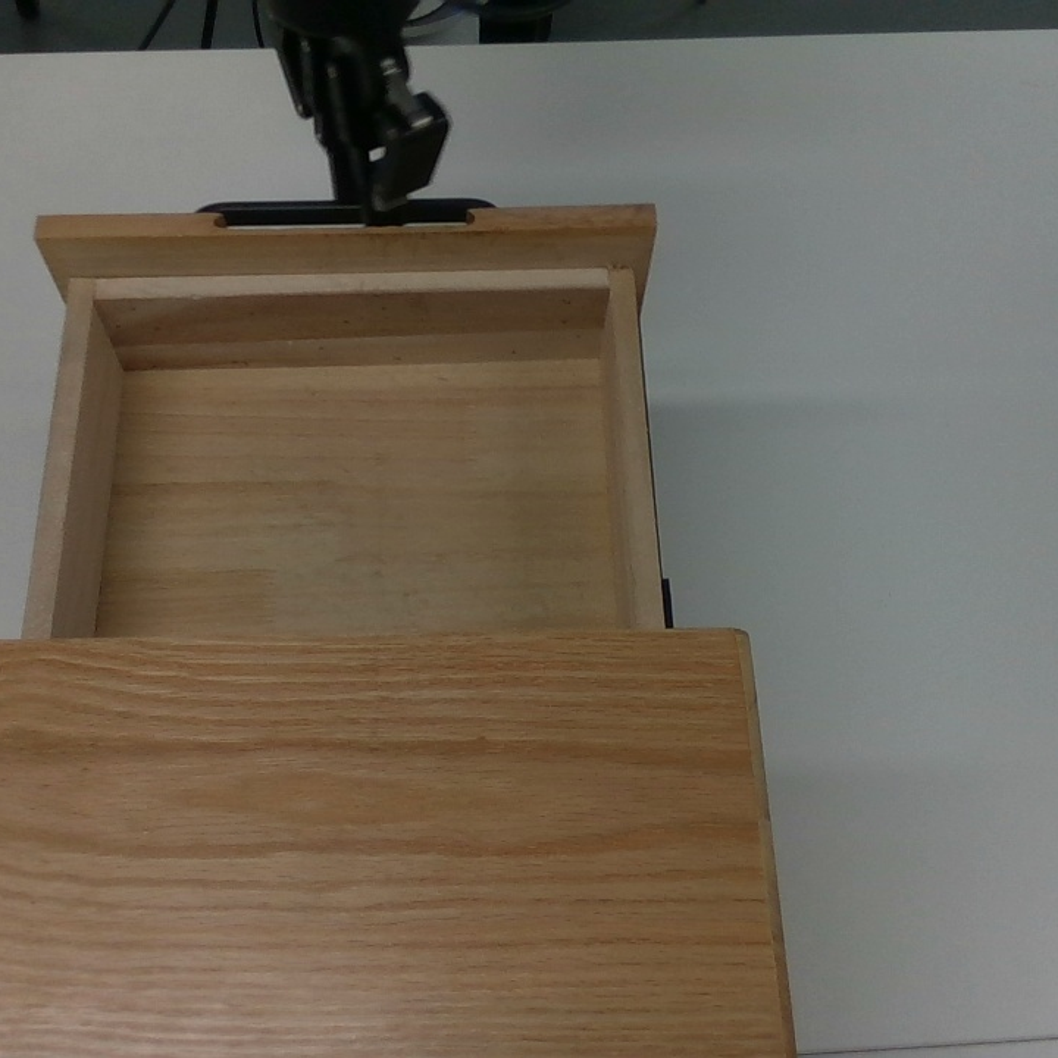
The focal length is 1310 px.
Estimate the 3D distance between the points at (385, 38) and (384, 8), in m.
0.015
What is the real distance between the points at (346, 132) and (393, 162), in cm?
3.8
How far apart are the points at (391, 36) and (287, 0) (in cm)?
4.7
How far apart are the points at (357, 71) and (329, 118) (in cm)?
6.4
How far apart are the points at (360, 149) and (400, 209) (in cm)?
4.6
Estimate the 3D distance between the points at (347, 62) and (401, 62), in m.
0.028
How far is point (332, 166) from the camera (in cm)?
68.3
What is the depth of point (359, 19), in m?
0.569
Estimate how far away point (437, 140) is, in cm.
60.6
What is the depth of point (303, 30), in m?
0.575
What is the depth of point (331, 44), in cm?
61.1
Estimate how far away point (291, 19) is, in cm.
57.5
